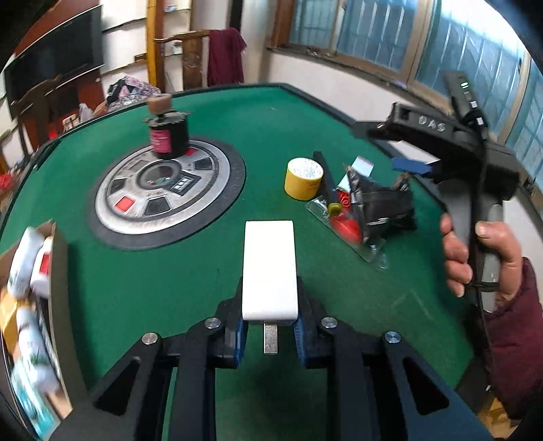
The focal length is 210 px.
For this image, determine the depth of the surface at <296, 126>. 36.3 centimeters.
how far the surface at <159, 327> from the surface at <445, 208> Around 42.9 centimeters, point to point.
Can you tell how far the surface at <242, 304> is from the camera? It's 8.2 centimeters away.
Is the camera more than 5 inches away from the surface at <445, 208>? yes
